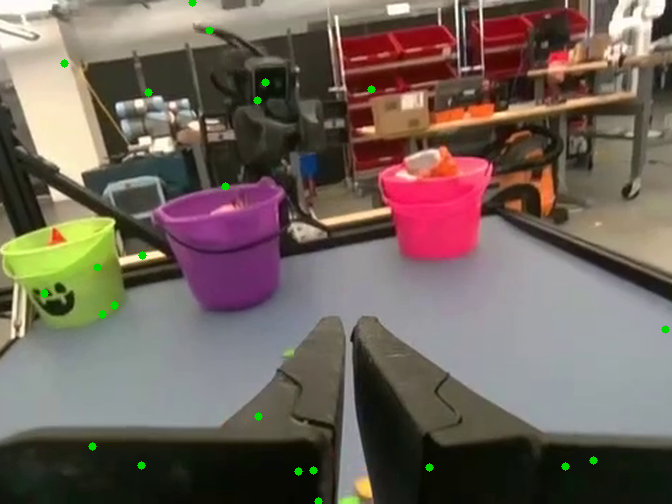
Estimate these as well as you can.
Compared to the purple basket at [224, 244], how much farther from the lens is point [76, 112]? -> Around 298.8 centimetres.
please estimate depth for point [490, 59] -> Around 435.8 centimetres.
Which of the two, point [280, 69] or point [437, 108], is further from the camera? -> Point [437, 108].
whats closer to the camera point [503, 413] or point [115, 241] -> Point [503, 413].
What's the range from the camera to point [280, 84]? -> Around 54.3 centimetres.
